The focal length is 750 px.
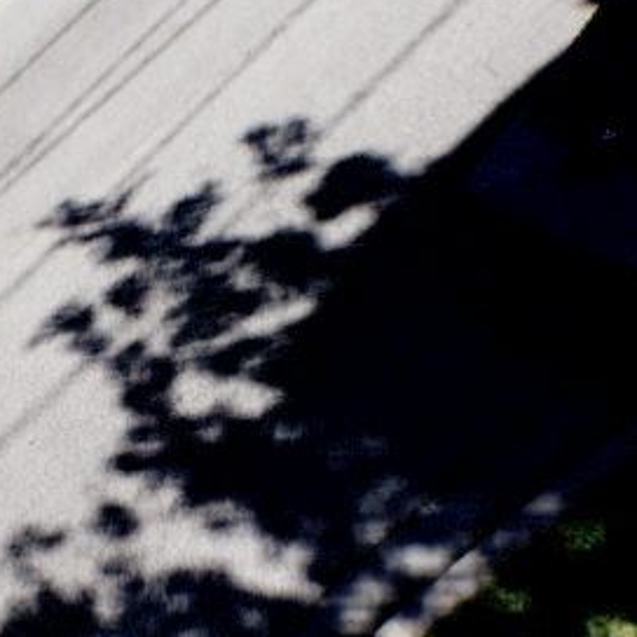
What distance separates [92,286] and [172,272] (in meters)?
0.71

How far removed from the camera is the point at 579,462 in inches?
152

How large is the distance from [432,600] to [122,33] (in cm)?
630

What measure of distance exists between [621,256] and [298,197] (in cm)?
279

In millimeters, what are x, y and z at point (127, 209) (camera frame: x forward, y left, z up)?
(6075, 1602, 890)

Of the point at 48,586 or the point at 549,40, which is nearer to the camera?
the point at 48,586

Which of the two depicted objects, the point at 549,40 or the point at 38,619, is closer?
the point at 38,619

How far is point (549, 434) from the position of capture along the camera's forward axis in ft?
13.5

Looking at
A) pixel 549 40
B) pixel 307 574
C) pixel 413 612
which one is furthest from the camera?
pixel 549 40

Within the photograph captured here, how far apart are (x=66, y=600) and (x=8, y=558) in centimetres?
59

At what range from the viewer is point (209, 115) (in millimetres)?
6401

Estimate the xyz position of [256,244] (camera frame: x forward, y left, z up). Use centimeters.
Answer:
(542, 49, 51)

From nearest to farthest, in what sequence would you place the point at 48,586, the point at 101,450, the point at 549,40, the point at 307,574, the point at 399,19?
the point at 307,574 < the point at 48,586 < the point at 101,450 < the point at 549,40 < the point at 399,19

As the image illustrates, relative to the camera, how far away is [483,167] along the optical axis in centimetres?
369

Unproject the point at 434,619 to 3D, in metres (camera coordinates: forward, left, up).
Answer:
(3.61, -0.51, -1.42)

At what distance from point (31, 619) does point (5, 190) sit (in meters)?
4.19

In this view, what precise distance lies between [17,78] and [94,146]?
6.49 feet

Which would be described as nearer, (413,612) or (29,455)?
(413,612)

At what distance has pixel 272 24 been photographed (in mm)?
6817

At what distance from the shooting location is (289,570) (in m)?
4.03

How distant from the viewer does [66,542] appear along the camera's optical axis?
446cm

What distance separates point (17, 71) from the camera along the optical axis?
7.94 m

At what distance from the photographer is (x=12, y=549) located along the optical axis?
14.8 feet
